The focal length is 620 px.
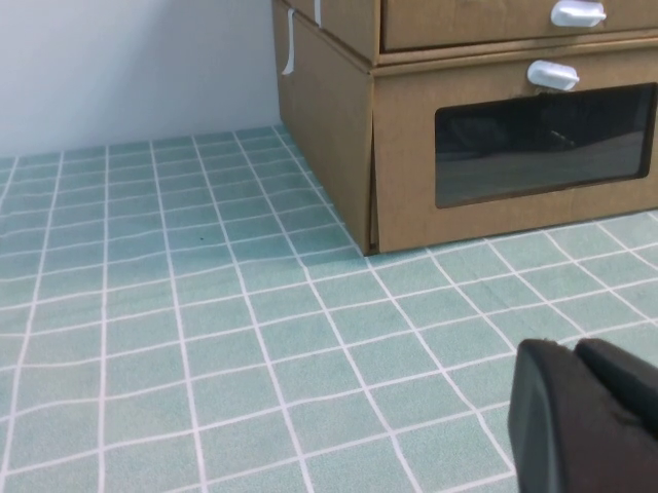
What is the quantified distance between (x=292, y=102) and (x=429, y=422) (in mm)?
424

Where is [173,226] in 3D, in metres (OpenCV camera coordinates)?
(-0.127, -0.024, 0.533)

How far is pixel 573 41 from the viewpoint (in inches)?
16.63

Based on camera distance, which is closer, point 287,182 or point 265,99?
point 287,182

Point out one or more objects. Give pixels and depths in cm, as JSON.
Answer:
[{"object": "pale wall", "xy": [133, 62], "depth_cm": 67.8}]

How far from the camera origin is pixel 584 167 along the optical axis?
19.31 inches

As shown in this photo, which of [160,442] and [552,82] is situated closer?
[160,442]

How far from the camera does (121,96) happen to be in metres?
0.69

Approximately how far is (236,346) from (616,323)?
241 millimetres

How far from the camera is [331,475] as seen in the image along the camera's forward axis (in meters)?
0.30

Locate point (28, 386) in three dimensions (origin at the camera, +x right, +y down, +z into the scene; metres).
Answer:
(-0.170, 0.076, 0.364)

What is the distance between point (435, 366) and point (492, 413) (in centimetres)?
4.6

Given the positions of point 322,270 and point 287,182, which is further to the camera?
point 287,182

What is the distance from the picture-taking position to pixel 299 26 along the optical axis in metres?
0.57

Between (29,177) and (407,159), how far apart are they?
407mm

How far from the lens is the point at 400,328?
0.40 m

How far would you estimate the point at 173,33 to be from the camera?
0.68 meters

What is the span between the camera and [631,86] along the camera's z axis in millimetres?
460
